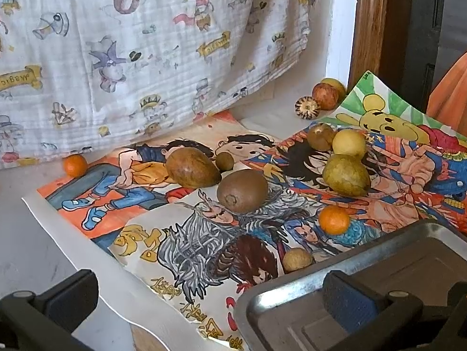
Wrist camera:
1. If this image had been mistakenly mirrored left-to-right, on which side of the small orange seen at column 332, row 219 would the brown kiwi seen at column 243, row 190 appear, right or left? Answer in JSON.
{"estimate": "right"}
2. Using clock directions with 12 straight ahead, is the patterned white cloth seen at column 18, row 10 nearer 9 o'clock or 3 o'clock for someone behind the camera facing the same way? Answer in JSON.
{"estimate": "9 o'clock"}
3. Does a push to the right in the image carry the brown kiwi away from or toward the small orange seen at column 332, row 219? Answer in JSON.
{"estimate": "toward"}
